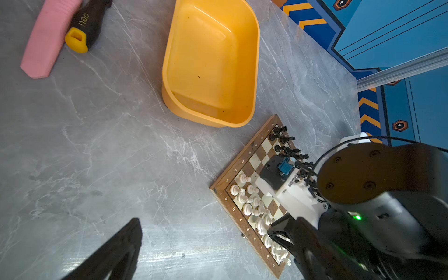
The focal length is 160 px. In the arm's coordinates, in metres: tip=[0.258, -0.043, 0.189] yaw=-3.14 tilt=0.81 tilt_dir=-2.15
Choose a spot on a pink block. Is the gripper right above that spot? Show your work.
Pink block: pixel (46, 41)
Spot straight below the gripper: (159, 191)
Gap right in the picture ≈ -0.146 m
Gap up in the picture ≈ 0.178 m
Picture right, in the arm's axes = (cos(yaw), sin(yaw)) = (cos(-3.14), sin(-3.14)) = (-1.000, -0.002)
Picture up, in the arm's axes = (-sin(yaw), cos(yaw)) = (0.002, -1.000)
Move = gap right × picture right + gap up × picture up = -0.146 × (-1.000, -0.002) + 0.178 × (0.002, -1.000) = (0.146, -0.178) m
Target = tip + move = (0.258, -0.043) + (0.146, -0.178) = (0.404, -0.221) m
Distance to move = √(0.146² + (-0.178)²) = 0.230 m
Lined up (within 0.02 m)? 0.230 ≥ 0.02, so no
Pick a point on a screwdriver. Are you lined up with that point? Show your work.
Screwdriver: pixel (84, 26)
Spot straight below the gripper: (159, 191)
Gap right in the picture ≈ -0.109 m
Gap up in the picture ≈ 0.201 m
Picture right, in the arm's axes = (cos(yaw), sin(yaw)) = (cos(-3.14), sin(-3.14)) = (-1.000, -0.002)
Picture up, in the arm's axes = (-sin(yaw), cos(yaw)) = (0.002, -1.000)
Move = gap right × picture right + gap up × picture up = -0.109 × (-1.000, -0.002) + 0.201 × (0.002, -1.000) = (0.109, -0.201) m
Target = tip + move = (0.258, -0.043) + (0.109, -0.201) = (0.367, -0.244) m
Distance to move = √(0.109² + (-0.201)²) = 0.229 m
Lined up (within 0.02 m)? 0.229 ≥ 0.02, so no
